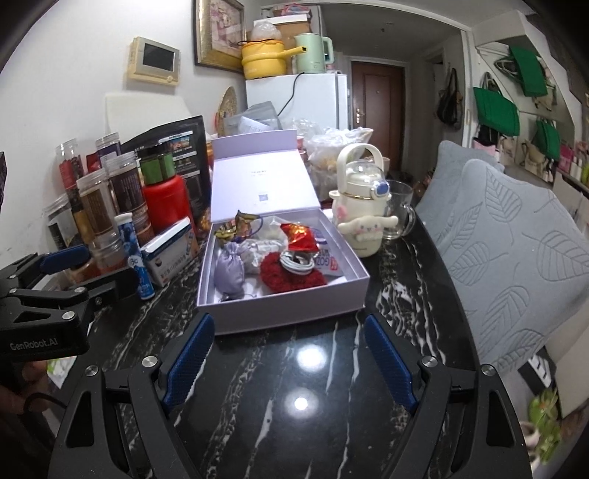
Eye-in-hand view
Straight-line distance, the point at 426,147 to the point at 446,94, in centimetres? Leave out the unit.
111.1

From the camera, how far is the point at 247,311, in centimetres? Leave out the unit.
26.7

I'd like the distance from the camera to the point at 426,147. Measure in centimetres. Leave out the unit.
243.7

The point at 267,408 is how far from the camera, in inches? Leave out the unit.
7.8

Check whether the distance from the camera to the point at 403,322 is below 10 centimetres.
No.

